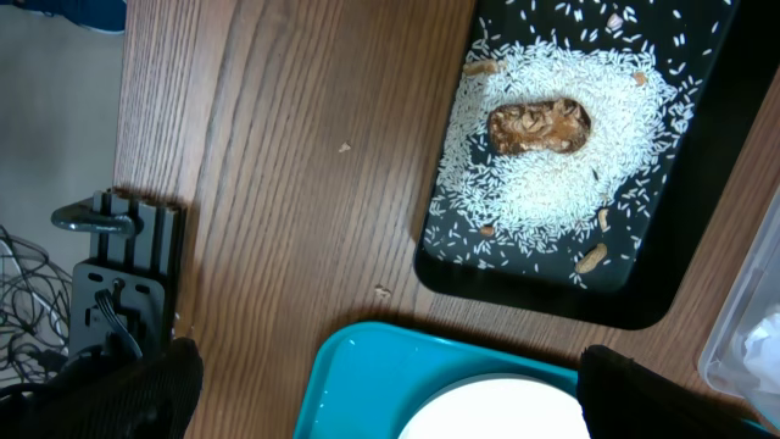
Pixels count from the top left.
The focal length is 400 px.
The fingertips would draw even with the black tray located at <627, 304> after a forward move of 17.6 centimetres.
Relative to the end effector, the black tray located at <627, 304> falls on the right.
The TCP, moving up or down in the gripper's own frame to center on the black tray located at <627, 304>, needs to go 12.0 centimetres down.
